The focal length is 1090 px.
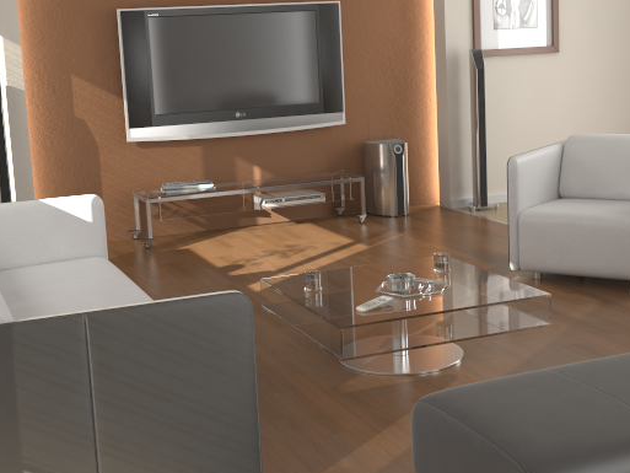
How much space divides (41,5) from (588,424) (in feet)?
17.5

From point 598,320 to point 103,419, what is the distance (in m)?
2.75

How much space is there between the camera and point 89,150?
288 inches

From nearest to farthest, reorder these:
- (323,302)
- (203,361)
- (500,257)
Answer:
(203,361) < (323,302) < (500,257)

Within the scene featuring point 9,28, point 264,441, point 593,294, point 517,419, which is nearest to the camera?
point 517,419

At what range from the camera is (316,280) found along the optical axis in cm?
449

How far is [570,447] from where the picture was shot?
2.66 meters

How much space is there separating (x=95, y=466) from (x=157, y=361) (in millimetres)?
323

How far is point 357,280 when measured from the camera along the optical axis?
4.64 meters

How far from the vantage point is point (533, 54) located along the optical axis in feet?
26.8

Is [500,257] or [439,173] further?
[439,173]

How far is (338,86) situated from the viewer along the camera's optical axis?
7.81 metres

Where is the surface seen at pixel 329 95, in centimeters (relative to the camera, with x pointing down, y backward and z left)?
(-101, -779, -11)

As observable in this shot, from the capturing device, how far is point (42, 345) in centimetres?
284

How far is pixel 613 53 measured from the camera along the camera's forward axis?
8443 millimetres

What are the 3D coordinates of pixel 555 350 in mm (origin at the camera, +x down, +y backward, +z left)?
(474, -4530, -1002)

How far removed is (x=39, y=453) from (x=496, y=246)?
424 centimetres

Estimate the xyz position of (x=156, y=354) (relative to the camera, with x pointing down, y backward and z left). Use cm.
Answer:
(32, -296, 43)

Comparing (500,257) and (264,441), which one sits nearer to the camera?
(264,441)

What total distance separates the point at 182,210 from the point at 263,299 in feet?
9.33

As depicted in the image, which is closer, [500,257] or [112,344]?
[112,344]

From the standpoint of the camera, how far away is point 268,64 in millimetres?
7593

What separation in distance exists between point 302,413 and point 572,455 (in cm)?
148
